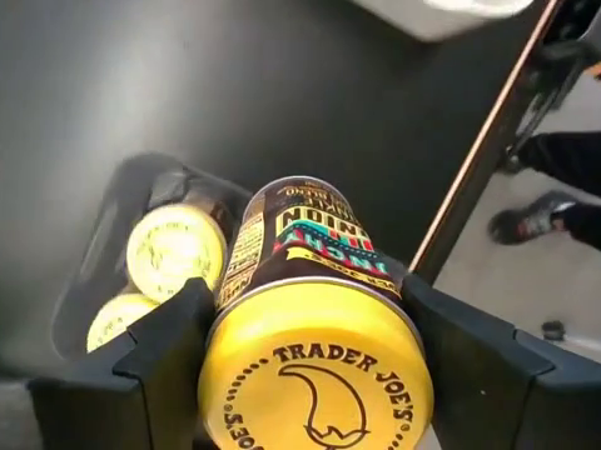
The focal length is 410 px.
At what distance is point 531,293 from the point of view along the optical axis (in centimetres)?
128.2

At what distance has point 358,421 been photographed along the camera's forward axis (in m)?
0.08

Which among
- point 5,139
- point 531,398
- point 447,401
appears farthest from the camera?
point 5,139

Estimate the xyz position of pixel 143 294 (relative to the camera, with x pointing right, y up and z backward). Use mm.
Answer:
(-81, -36, -202)

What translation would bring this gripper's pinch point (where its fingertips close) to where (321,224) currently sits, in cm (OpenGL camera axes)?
(0.5, 2.0, -0.3)

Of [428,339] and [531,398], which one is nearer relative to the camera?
[531,398]

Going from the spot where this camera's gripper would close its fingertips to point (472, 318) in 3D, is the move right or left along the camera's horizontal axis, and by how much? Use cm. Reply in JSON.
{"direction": "right", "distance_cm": 3.3}

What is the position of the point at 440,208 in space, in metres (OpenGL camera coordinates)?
(0.113, 0.014, -0.340)

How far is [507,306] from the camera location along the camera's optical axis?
1.28 metres

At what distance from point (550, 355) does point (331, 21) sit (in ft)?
0.95

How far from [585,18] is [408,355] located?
12.32 inches

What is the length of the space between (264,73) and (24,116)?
17.9 centimetres

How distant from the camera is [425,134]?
1.076ft

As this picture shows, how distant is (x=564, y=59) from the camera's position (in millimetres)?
296

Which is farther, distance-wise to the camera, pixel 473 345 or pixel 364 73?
pixel 364 73

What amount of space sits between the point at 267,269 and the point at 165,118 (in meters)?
0.24

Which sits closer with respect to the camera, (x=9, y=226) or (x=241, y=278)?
(x=241, y=278)

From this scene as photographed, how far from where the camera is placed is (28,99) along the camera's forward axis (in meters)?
0.28

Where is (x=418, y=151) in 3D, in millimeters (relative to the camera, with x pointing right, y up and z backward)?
(93, 58, -330)

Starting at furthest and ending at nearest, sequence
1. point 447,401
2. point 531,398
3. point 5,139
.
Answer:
1. point 5,139
2. point 447,401
3. point 531,398

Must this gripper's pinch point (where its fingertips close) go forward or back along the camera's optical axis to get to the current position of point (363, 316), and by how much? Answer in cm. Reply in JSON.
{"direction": "back", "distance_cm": 3.5}

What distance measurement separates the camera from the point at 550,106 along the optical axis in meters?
0.30

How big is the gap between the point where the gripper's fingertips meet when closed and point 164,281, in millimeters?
112

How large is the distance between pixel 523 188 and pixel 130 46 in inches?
47.59

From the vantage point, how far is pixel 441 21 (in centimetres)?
27.2

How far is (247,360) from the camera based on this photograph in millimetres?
74
